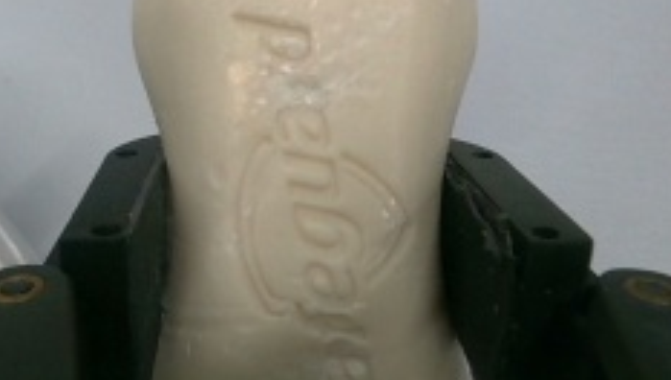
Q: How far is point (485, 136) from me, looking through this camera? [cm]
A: 20.8
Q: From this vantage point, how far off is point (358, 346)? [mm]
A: 73
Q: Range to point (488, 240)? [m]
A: 0.077
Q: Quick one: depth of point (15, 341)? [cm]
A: 5.8
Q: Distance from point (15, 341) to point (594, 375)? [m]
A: 0.061
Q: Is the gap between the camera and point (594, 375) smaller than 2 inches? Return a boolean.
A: false
